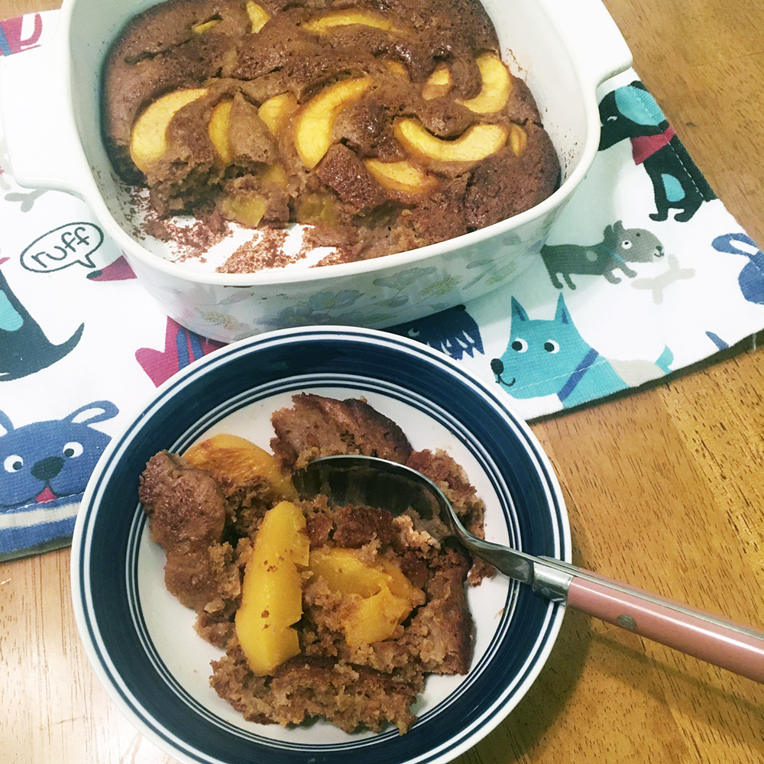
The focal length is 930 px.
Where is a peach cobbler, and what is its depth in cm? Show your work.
Position in the image: (314, 571)
Edges: (192, 448), (424, 681)
Apparent span = √((424 − 192)² + (681 − 448)²) = 329 px
Actual span ≈ 10.7 cm
Depth = focal length × actual span / apparent span = 930 × 10.7 / 329 = 30.2 cm
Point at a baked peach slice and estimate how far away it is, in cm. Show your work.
Position in the image: (273, 590)
Edges: (260, 675), (286, 501)
Apparent span = √((286 − 260)² + (675 − 501)²) = 176 px
Actual span ≈ 5.6 cm
Depth = focal length × actual span / apparent span = 930 × 5.6 / 176 = 29.6 cm
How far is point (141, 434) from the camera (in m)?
0.308
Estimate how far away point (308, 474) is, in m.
0.324
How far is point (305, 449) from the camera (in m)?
0.326
